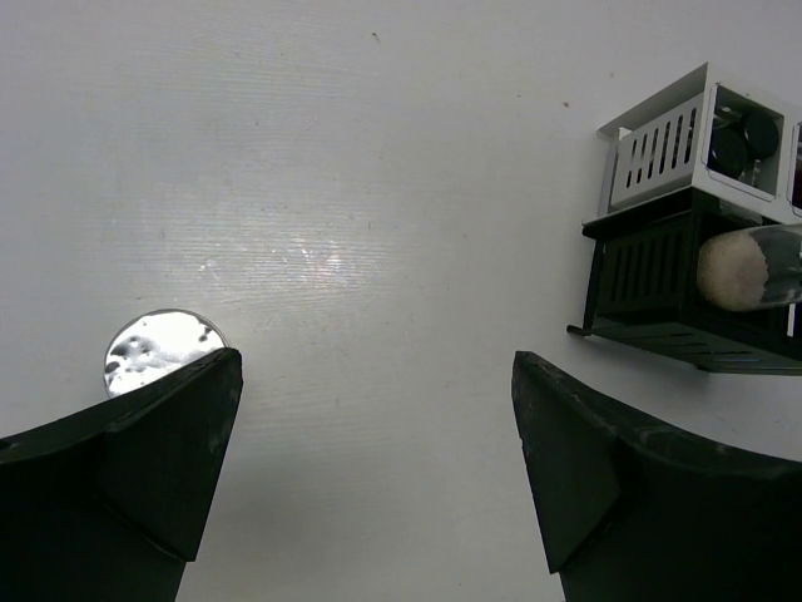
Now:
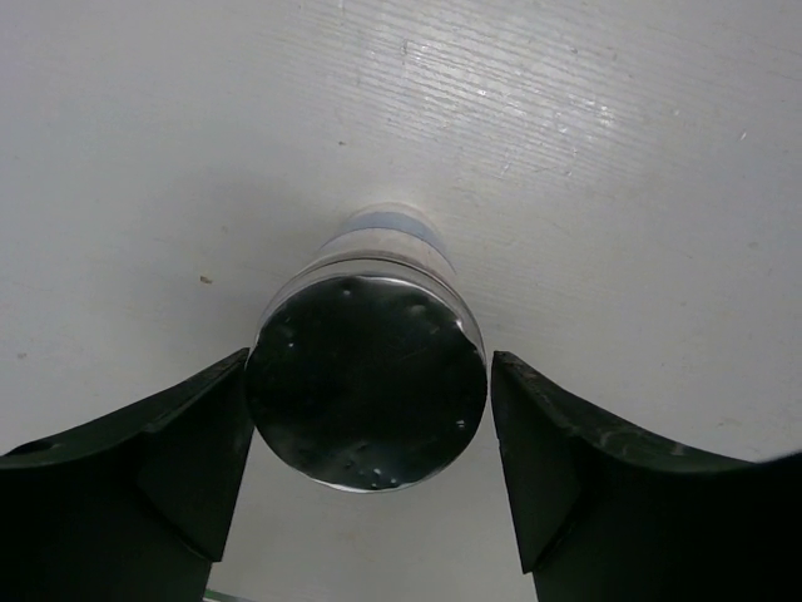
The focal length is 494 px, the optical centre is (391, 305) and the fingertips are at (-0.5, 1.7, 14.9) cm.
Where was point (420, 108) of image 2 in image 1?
[183, 263]
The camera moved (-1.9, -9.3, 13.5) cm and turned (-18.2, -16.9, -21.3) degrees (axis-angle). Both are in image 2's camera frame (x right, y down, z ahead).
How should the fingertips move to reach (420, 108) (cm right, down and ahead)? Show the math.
In image 1: (183, 263)
Lens distortion: small
Corrected for the turn = (183, 263) rotated by (18.2, 16.9, 21.3) degrees = (385, 56)
Parallax in y = 56 - 108 = -52 px
Pixels from centre = 56 - 305 = -249 px
Depth = (focal length · move down - pixels from centre · move ahead) / parallax = (494 · (-9.3) - (-249) · 13.5) / (-52) = (-4594.2 - (-3361.5)) / (-52) = -1232.7 / (-52) = 23.7 cm
Right of the camera = (x - centre x) · depth / focal length = (420 - 391) · 23.7 / 494 = 1.4 cm
Down from the camera = (y - centre y) · depth / focal length = (108 - 305) · 23.7 / 494 = -9.5 cm
From the fingertips = (right, down, depth) - fingertips = (1.4, -9.5, 23.7) - (-0.5, 1.7, 14.9) = (1.9, -11.2, 8.8) cm
Between the fingers? no
